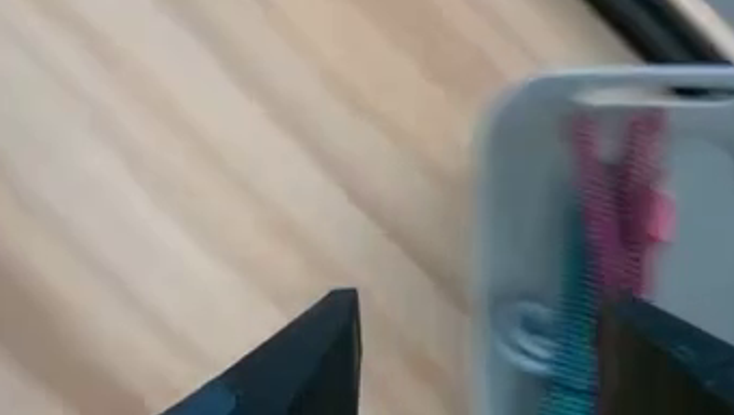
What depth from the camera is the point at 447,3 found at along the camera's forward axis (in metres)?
0.31

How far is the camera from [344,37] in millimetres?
309

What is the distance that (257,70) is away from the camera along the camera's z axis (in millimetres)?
306

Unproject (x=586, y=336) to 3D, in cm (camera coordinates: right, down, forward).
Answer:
(8.2, 4.8, 25.7)

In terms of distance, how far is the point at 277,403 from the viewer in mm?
69

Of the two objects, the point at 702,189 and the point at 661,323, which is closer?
the point at 661,323

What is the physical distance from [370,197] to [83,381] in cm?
13.7

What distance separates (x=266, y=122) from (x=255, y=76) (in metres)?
0.02

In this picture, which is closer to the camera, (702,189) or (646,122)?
(646,122)

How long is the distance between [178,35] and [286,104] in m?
0.06

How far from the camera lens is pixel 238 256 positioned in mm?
296

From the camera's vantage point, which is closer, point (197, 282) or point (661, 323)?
point (661, 323)

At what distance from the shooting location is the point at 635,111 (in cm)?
24.5

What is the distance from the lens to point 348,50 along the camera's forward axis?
0.31 meters

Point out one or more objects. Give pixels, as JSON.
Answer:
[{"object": "maroon cable", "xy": [620, 212]}]

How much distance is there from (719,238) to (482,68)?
13.0cm

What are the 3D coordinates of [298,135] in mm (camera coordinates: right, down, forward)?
(-29, -31, 303)

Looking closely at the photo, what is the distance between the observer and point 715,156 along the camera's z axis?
0.986 feet
